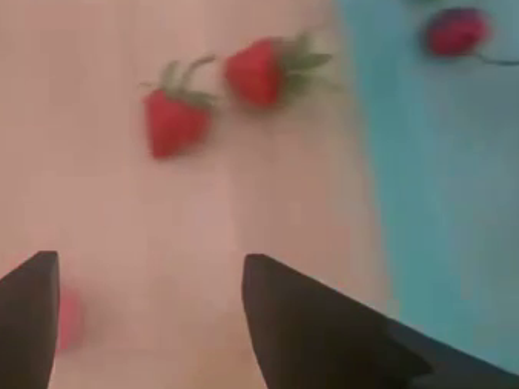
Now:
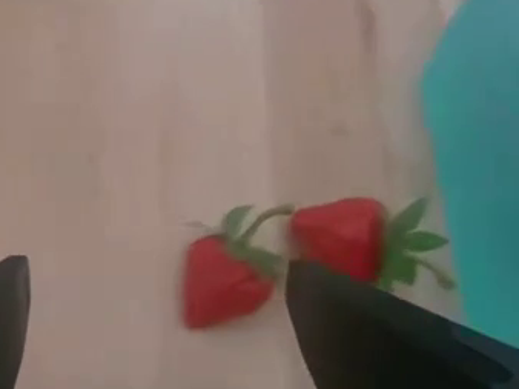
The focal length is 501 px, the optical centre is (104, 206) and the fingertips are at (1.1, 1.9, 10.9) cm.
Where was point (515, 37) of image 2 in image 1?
out of view
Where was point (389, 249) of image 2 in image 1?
[285, 73]
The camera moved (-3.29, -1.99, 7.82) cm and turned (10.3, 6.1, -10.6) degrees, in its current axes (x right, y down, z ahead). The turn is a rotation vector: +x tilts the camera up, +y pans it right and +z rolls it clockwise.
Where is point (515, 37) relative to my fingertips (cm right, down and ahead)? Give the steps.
Same point in image 1: out of view, so can't triangulate
Depth by eye ≈ 16.3 cm
Right of the camera ≈ 13.6 cm
Down from the camera ≈ -5.6 cm
Offset = (right, down, depth) − fingertips = (13.6, -5.6, 16.3) − (1.1, 1.9, 10.9) = (12.5, -7.5, 5.4) cm
Would the fingertips close on that exact spot? no
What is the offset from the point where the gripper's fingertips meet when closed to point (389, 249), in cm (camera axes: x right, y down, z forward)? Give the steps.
Same point in image 1: (285, 73)
Lens distortion: small
Without the rotation = (285, 73) rotated by (-10.3, -6.1, 10.6) degrees = (235, 197)
Disparity in x = 235 − 389 = -154 px
Pixels from centre = 235 − 104 = 131 px
Depth = (focal length × move right − pixels from centre × move ahead) / disparity = (501 × (-3.29) − 131 × 7.82) / (-154) = (-1648.29 − 1024.42) / (-154) = -2672.71 / (-154) = 17.4 cm
Right of the camera = (x − centre x) × depth / focal length = (389 − 104) × 17.4 / 501 = 9.9 cm
Down from the camera = (y − centre y) × depth / focal length = (249 − 206) × 17.4 / 501 = 1.5 cm
Offset = (right, down, depth) − fingertips = (9.9, 1.5, 17.4) − (1.1, 1.9, 10.9) = (8.8, -0.4, 6.5) cm
Would the fingertips close on that exact spot? no
